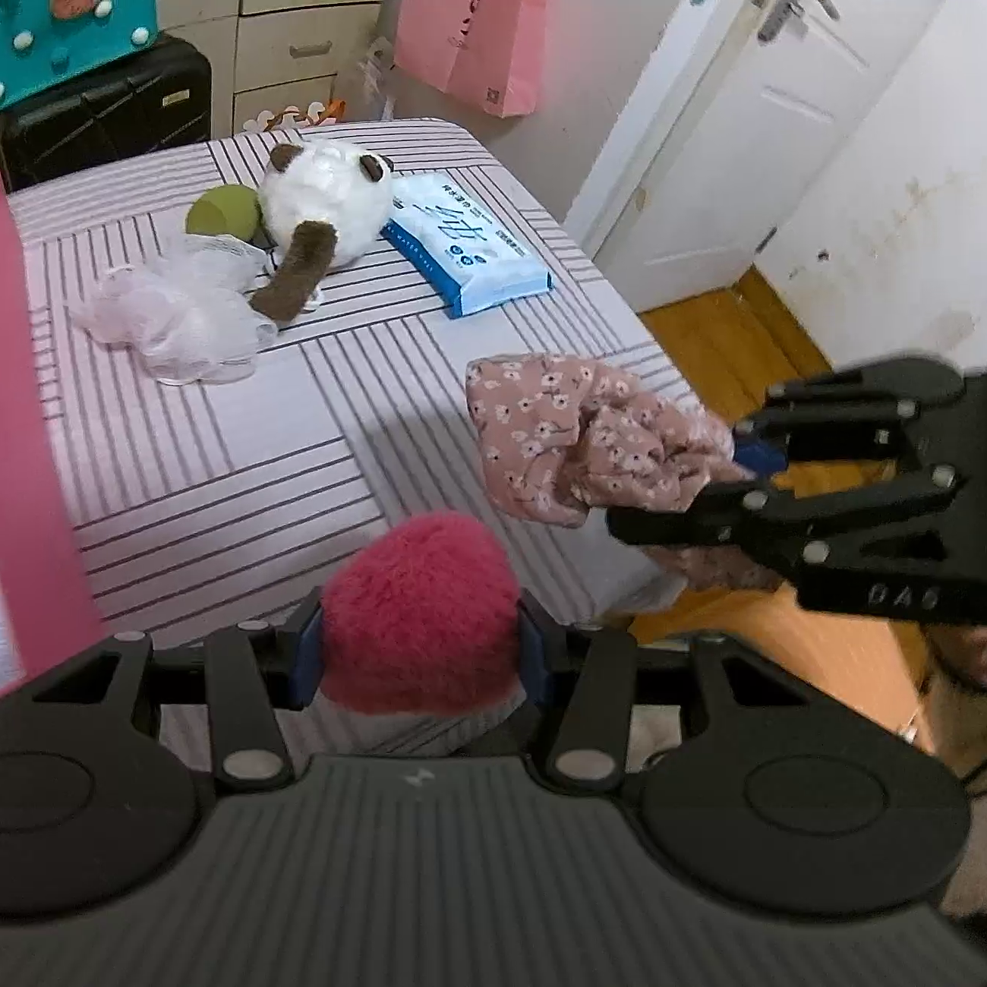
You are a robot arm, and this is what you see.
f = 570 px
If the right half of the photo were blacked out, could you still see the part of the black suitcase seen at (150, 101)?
Yes
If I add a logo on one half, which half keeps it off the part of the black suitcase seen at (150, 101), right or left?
Right
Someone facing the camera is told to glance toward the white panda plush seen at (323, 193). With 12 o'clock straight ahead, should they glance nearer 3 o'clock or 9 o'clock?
3 o'clock
